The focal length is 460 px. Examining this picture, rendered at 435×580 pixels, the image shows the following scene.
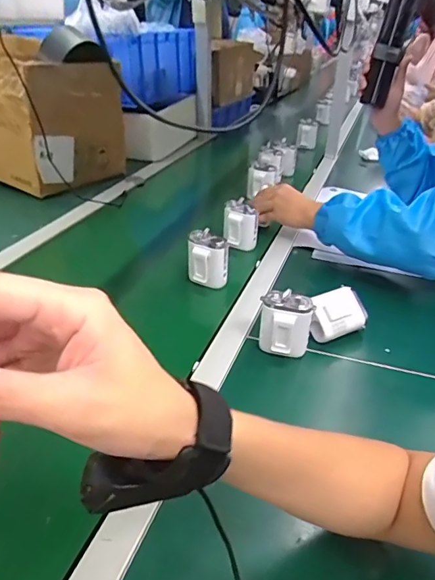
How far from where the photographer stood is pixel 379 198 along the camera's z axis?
2.593 feet

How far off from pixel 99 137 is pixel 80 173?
95mm

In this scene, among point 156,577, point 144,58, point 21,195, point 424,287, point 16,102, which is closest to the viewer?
point 156,577

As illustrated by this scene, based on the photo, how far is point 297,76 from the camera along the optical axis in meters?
2.720

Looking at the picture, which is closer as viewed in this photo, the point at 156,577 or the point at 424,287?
the point at 156,577

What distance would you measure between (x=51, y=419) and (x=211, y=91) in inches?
66.08

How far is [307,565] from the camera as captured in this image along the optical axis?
37.0cm

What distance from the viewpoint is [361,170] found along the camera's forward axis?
5.090 feet

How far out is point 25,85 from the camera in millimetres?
1020

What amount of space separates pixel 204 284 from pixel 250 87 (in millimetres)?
1460

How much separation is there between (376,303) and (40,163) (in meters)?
0.782

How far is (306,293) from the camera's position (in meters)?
0.849

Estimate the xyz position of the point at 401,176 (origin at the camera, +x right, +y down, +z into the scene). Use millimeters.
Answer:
(437, -261, 1096)

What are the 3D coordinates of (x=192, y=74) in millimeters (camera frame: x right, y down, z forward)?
(-68, -670, 1593)

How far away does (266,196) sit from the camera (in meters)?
0.966

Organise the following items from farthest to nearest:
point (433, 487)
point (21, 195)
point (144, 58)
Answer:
point (144, 58) > point (21, 195) > point (433, 487)

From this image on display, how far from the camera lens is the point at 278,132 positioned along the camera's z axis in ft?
7.696

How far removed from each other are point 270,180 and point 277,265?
1.100 ft

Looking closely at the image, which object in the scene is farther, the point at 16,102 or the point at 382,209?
the point at 16,102

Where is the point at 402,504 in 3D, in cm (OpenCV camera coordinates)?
(14.8, 17.2, 33.8)

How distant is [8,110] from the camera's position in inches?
42.05

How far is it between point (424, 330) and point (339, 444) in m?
0.458
